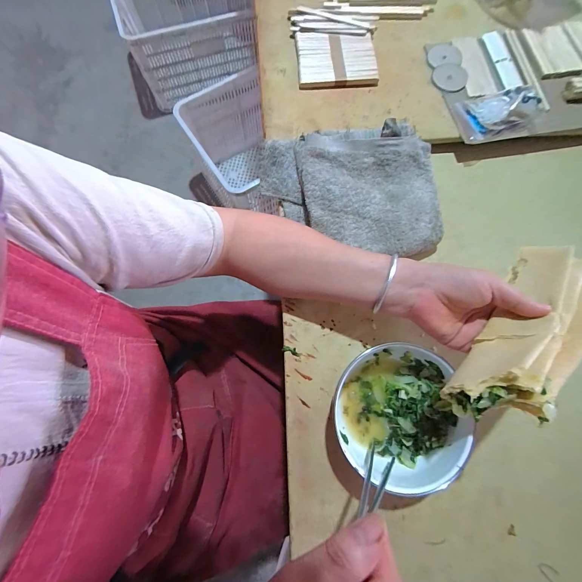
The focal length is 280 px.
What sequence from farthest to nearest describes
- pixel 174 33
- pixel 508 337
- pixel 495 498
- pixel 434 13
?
1. pixel 174 33
2. pixel 434 13
3. pixel 495 498
4. pixel 508 337

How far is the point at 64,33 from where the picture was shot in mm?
1411

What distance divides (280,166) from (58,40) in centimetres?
193.1

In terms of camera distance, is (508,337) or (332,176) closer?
(508,337)

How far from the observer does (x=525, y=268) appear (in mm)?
304

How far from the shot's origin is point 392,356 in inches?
13.50

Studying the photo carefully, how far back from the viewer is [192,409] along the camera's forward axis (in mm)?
392

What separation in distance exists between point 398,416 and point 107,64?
1964 mm

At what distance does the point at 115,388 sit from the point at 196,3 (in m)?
1.834

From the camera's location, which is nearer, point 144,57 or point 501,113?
point 501,113

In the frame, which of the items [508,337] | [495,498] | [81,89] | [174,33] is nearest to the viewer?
[508,337]

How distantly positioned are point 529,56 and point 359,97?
0.295 metres

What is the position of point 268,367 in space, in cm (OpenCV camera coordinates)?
(-4.0, 13.9, 50.4)

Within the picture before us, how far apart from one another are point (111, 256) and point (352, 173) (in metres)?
0.301

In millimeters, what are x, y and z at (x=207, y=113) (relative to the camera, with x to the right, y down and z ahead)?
(-367, -781, 1209)

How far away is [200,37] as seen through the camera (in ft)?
3.685

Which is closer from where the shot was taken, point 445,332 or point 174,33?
point 445,332

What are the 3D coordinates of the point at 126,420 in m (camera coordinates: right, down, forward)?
(-0.141, 0.111, 0.236)

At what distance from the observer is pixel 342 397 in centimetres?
33.4

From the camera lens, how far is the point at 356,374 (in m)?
0.342

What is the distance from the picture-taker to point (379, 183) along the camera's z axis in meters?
0.376

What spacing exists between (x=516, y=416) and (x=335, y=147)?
0.407 meters

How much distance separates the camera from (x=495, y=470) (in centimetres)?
32.6
